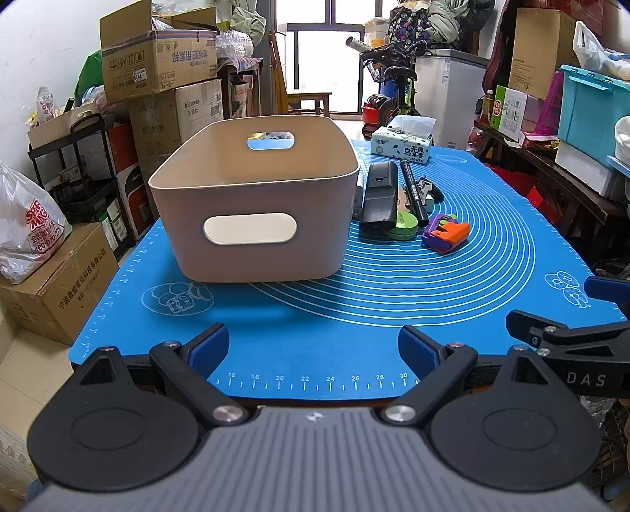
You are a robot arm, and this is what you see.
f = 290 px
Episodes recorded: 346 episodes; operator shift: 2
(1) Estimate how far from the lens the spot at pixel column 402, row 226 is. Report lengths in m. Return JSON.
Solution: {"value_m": 0.368}
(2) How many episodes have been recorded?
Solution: 346 episodes
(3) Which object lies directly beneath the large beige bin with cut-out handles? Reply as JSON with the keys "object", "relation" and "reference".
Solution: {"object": "blue mat", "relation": "under", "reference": "beige bin"}
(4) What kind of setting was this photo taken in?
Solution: a cluttered indoor room
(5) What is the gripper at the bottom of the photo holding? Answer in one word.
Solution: nothing
